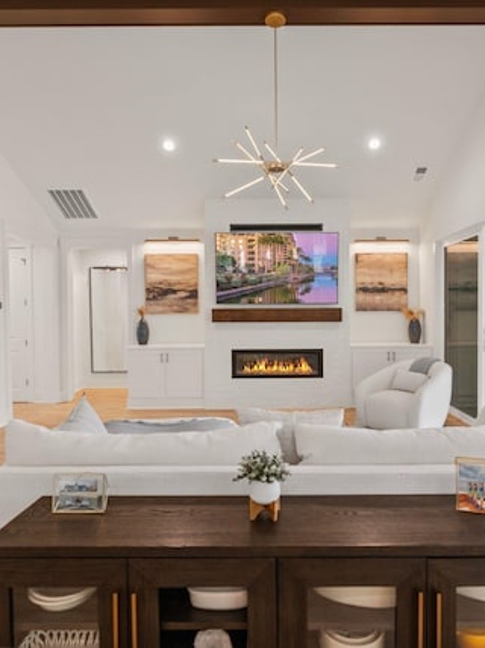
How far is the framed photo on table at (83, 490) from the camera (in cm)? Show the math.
Endpoints: (51, 494), (108, 494)
Real size ≈ 21.5 cm
Apparent size = 108 - 51 = 57 px
Focal length ≈ 490 px
Depth = focal length · real size / apparent size = 490 · 21.5 / 57 = 184.8 cm
